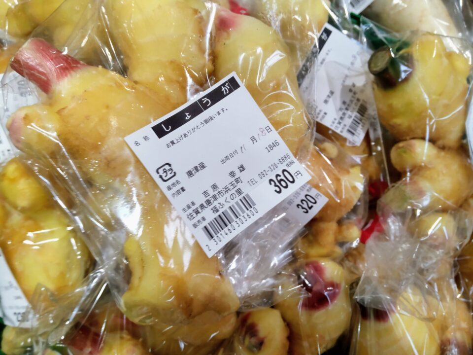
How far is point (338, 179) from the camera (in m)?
0.166
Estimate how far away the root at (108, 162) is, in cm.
15.8
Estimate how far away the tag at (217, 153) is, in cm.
14.0
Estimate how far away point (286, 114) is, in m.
0.149
